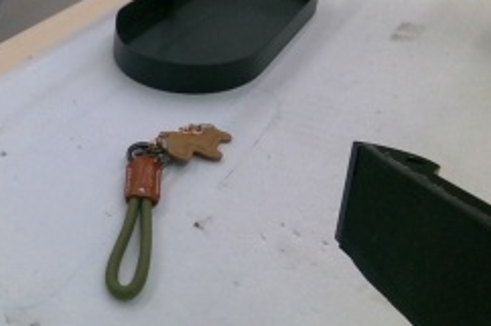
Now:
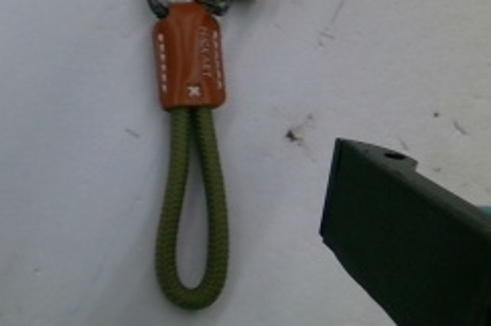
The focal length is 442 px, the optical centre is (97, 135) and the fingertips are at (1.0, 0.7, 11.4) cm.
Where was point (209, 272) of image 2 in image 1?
[136, 275]
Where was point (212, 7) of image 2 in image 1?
[159, 161]
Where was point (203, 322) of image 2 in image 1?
[129, 312]
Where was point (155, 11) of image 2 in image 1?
[128, 159]
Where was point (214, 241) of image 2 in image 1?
[141, 262]
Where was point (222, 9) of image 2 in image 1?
[164, 163]
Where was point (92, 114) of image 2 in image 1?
[87, 203]
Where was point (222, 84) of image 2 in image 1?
[158, 191]
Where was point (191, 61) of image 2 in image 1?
[142, 177]
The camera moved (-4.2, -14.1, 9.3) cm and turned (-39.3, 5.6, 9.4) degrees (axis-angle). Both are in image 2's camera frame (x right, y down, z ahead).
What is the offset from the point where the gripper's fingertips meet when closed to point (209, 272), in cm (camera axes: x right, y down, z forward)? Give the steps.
Match in image 1: (136, 275)
Lens distortion: small
Corrected for the turn = (136, 275) rotated by (39.3, -5.6, -9.4) degrees = (88, -45)
Disparity in y = -45 − 272 = -317 px
Pixels from centre = -45 − 135 = -180 px
Depth = (focal length × move down − pixels from centre × move ahead) ÷ disparity = (442 × (-14.1) − (-180) × 9.3) ÷ (-317) = (-6232.2 − (-1674)) ÷ (-317) = -4558.2 ÷ (-317) = 14.4 cm
Right of the camera = (x − centre x) × depth ÷ focal length = (209 − 97) × 14.4 ÷ 442 = 3.6 cm
Down from the camera = (y − centre y) × depth ÷ focal length = (272 − 135) × 14.4 ÷ 442 = 4.5 cm
From the fingertips = (right, down, depth) − fingertips = (3.6, 4.5, 14.4) − (1.0, 0.7, 11.4) = (2.6, 3.8, 3.0) cm
Between the fingers? no
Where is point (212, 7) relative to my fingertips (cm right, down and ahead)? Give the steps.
Match in image 1: (159, 161)
Lens distortion: small
Corrected for the turn = (159, 161) rotated by (39.3, -5.6, -9.4) degrees = (98, -193)
Disparity in y = -193 − 7 = -200 px
Pixels from centre = -193 − 135 = -328 px
Depth = (focal length × move down − pixels from centre × move ahead) ÷ disparity = (442 × (-14.1) − (-328) × 9.3) ÷ (-200) = (-6232.2 − (-3050.4)) ÷ (-200) = -3181.8 ÷ (-200) = 15.9 cm
Right of the camera = (x − centre x) × depth ÷ focal length = (212 − 97) × 15.9 ÷ 442 = 4.1 cm
Down from the camera = (y − centre y) × depth ÷ focal length = (7 − 135) × 15.9 ÷ 442 = -4.6 cm
From the fingertips = (right, down, depth) − fingertips = (4.1, -4.6, 15.9) − (1.0, 0.7, 11.4) = (3.1, -5.3, 4.5) cm
Between the fingers? no
